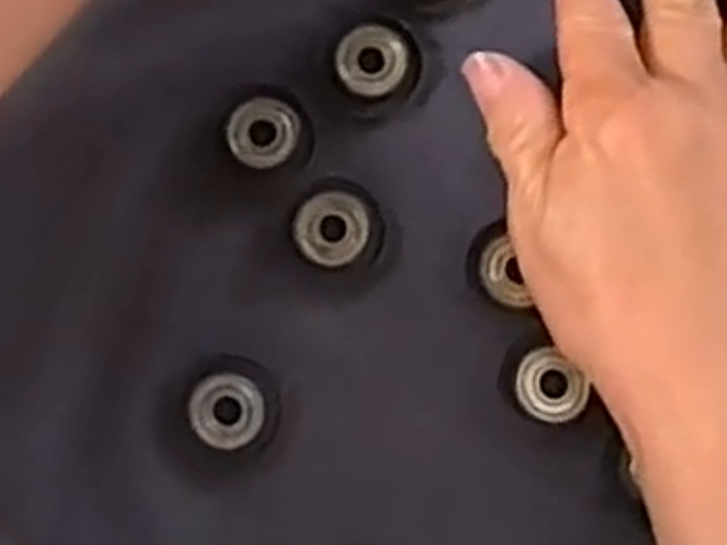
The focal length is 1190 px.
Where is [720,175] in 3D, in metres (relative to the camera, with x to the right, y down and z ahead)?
(0.093, -0.026, 0.321)

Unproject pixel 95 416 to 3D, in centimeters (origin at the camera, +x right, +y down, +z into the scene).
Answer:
(-7.8, 4.2, 34.6)

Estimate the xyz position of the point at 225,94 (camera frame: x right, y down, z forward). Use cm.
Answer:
(-4.1, -5.3, 35.4)

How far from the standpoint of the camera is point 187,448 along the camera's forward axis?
0.349 metres

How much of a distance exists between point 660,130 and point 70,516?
0.646 ft

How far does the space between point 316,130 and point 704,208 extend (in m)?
0.112

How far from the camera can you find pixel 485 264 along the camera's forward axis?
0.357 metres

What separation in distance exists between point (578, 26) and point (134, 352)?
6.28 inches

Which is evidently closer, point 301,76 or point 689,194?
point 689,194

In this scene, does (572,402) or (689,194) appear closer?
(689,194)

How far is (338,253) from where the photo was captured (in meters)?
0.353

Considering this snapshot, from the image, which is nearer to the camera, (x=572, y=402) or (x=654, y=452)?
(x=654, y=452)

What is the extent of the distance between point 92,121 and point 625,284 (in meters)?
0.158

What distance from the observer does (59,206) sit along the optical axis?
1.126ft

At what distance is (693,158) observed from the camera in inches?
12.64

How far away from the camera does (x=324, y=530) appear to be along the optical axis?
35.6 cm

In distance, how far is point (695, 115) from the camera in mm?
323

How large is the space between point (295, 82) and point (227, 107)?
2.2 cm

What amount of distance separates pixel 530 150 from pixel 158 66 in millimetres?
112

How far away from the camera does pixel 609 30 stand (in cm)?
34.4

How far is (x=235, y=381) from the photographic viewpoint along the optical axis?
1.136ft
